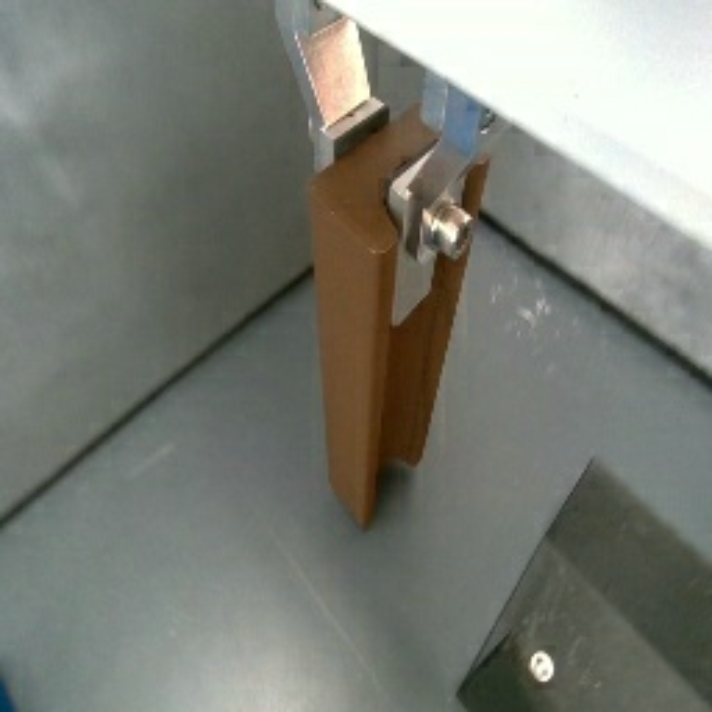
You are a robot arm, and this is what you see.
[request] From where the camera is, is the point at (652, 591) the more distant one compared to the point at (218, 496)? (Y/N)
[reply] N
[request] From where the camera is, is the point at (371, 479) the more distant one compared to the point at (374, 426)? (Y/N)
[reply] Y
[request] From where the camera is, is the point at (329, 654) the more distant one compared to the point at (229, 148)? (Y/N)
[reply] N
